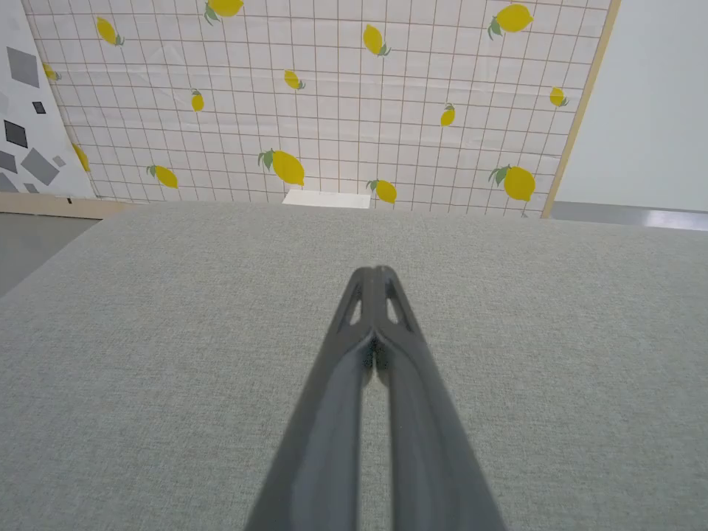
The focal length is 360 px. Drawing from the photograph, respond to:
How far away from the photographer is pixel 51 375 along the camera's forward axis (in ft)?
0.82

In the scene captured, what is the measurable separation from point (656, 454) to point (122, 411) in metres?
0.32

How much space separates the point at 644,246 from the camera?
380 mm

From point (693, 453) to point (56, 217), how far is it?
150.8 centimetres

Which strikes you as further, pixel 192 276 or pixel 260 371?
pixel 192 276

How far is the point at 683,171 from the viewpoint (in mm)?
1014

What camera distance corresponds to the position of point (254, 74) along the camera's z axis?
817mm

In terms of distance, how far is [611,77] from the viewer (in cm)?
89.2

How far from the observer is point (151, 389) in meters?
0.24

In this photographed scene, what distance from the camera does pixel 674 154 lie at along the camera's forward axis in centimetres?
98.9

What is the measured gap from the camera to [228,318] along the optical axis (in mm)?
291

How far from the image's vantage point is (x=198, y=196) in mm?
1032

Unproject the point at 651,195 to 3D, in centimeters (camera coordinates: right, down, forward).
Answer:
(90.7, -21.3, 106.6)

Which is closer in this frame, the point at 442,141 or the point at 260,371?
the point at 260,371

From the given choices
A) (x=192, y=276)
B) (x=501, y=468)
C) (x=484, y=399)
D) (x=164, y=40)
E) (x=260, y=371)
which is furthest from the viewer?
(x=164, y=40)

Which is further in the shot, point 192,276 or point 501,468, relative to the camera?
point 192,276

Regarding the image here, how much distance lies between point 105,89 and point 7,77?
0.878 ft

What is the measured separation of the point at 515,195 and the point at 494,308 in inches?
29.02

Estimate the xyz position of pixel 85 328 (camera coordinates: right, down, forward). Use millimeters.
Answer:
(-213, 50, 287)

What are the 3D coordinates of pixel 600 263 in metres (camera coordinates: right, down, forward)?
(0.243, -0.002, 0.351)

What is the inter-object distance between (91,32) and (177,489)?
3.326ft

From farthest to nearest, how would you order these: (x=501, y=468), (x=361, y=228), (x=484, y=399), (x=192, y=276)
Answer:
(x=361, y=228), (x=192, y=276), (x=484, y=399), (x=501, y=468)

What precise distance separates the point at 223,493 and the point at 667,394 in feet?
0.91
